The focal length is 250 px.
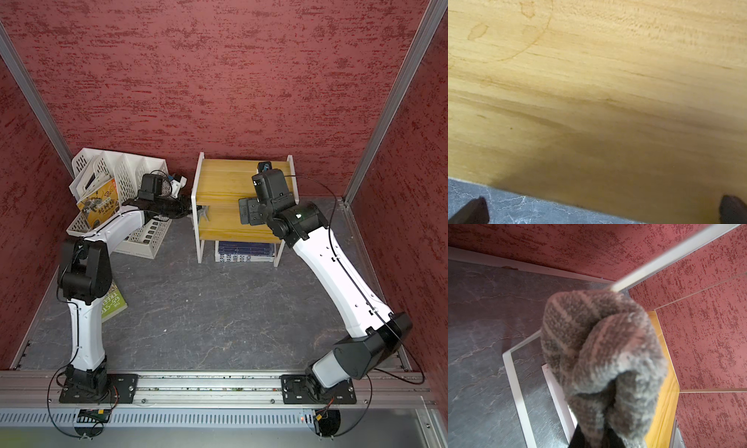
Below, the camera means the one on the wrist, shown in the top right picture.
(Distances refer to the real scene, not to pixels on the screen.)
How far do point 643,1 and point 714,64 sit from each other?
0.052 m

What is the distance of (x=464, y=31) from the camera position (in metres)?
0.127

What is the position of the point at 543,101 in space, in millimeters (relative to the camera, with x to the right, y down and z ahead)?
(-25, -5, 117)

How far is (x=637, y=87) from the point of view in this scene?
4.75 inches

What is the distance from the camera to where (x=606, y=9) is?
0.440 ft

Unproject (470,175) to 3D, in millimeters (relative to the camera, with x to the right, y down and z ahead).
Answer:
(-53, 24, 107)

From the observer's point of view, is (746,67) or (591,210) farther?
(746,67)

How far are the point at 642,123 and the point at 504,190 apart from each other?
65 mm

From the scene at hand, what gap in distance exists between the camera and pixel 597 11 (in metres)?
0.134

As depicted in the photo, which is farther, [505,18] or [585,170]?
[505,18]

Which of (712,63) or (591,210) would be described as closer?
(591,210)

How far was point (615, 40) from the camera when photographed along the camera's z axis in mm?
128

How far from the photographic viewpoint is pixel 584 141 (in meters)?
0.112

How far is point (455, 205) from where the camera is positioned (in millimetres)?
417

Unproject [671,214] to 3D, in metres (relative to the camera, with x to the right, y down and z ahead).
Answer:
(0.030, 0.037, 0.105)

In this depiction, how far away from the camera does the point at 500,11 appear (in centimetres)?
13.2

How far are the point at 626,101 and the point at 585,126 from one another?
0.074 feet

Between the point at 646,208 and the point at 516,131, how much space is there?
63mm

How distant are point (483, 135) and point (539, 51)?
4.6 centimetres

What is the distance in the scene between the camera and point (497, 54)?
124 millimetres

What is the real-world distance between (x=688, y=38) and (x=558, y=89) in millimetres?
75
